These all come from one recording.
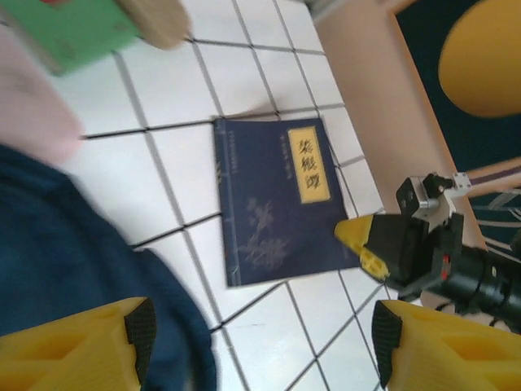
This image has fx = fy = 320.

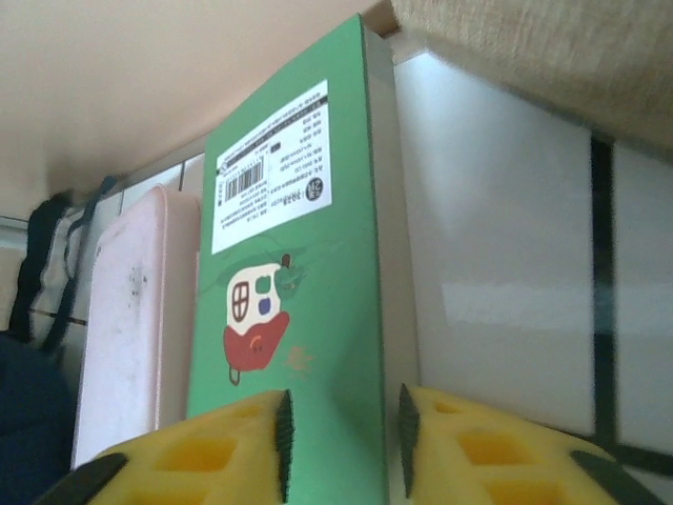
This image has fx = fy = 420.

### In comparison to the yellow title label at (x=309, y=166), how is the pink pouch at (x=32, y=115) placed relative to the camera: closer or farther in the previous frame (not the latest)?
closer

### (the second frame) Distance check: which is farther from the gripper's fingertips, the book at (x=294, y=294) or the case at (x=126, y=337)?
the case

